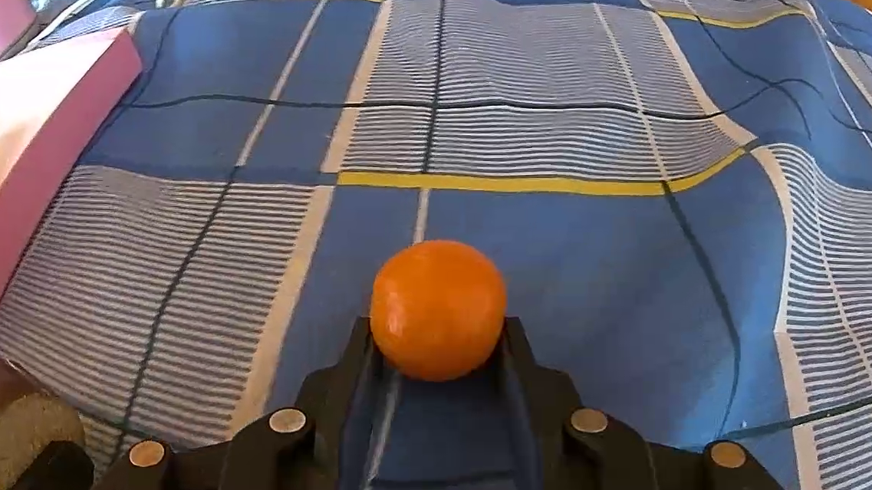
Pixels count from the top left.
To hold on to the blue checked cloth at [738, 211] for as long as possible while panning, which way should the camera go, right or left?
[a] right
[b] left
a
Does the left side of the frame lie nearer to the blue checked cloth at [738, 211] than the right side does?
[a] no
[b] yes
a
